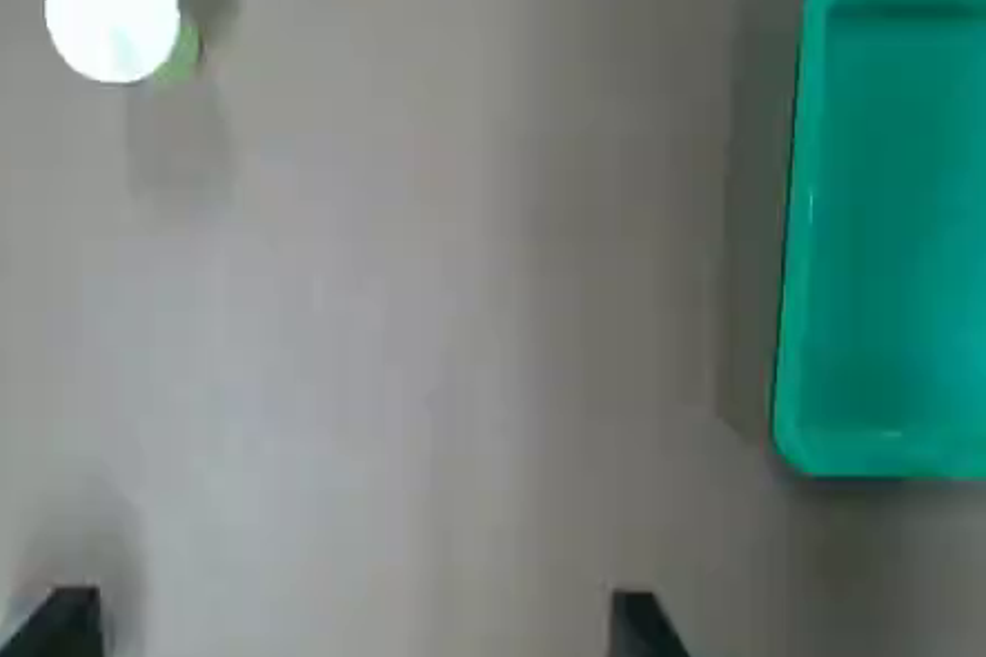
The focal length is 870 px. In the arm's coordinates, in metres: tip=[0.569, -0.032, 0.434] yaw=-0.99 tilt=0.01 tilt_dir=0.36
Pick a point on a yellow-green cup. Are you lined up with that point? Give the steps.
Yellow-green cup: at (114, 12)
Going straight down, the gripper lands at: (403, 327)
Error right in the image ~ -0.159 m
Error up in the image ~ 0.187 m
Image right, in the arm's axes = (cos(yaw), sin(yaw)) = (cos(-0.99), sin(-0.99)) = (0.549, -0.836)
Image up, in the arm's axes = (-sin(yaw), cos(yaw)) = (0.836, 0.549)
Move = error right * image right + error up * image up = -0.159 * (0.549, -0.836) + 0.187 * (0.836, 0.549) = (0.069, 0.236) m
Goal = tip + move = (0.569, -0.032) + (0.069, 0.236) = (0.638, 0.204) m
Distance to move = sqrt(0.069**2 + 0.236**2) = 0.246 m
Lined up (within 0.02 m)? 0.246 >= 0.02, so no
